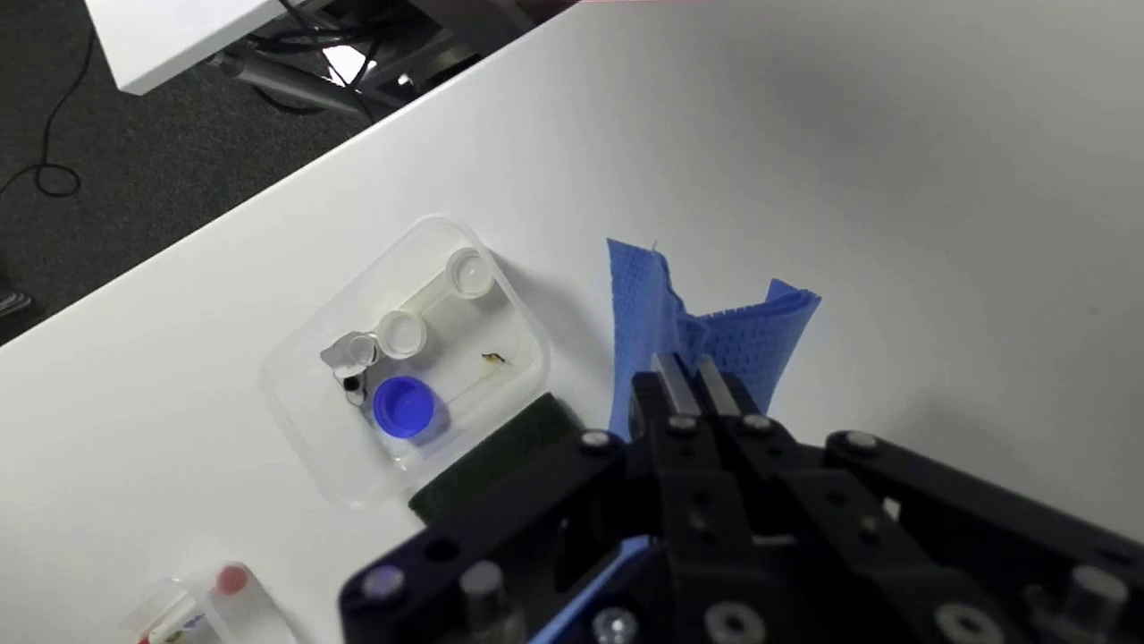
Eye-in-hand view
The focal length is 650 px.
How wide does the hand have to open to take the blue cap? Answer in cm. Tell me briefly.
Around 4.1 centimeters across.
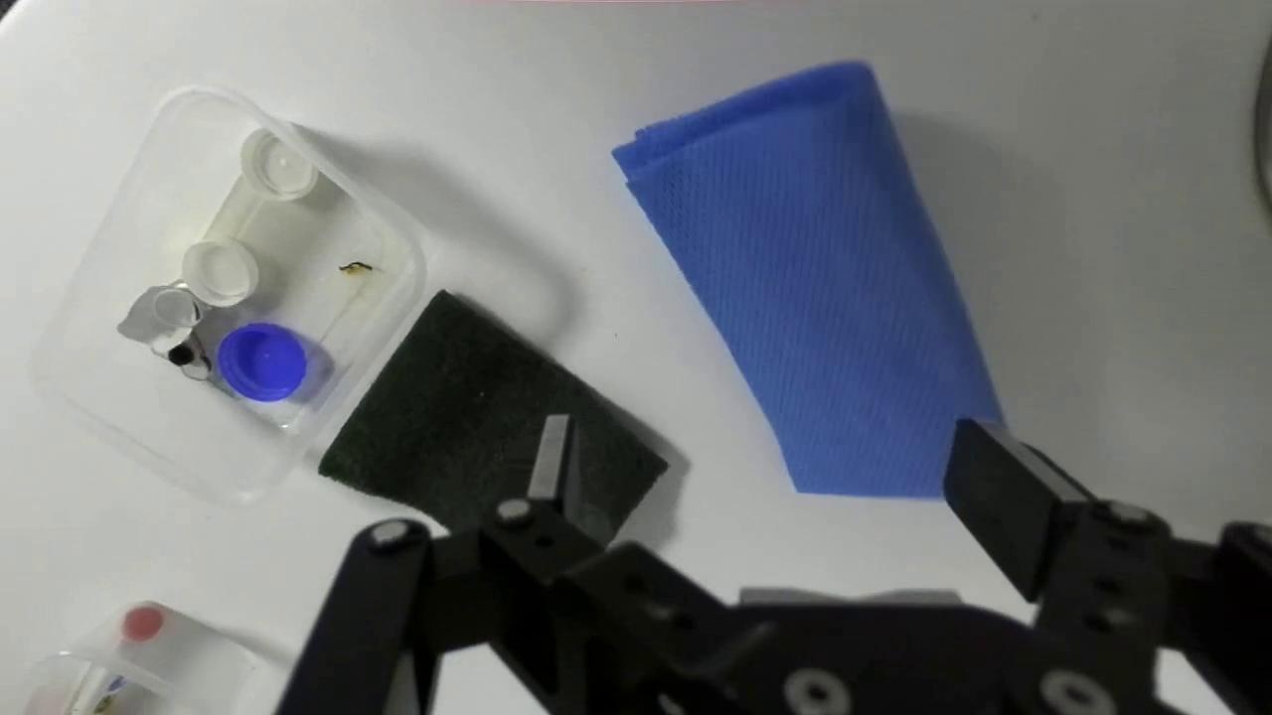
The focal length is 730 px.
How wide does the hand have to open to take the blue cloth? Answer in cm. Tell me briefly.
Around 9.4 centimeters across.
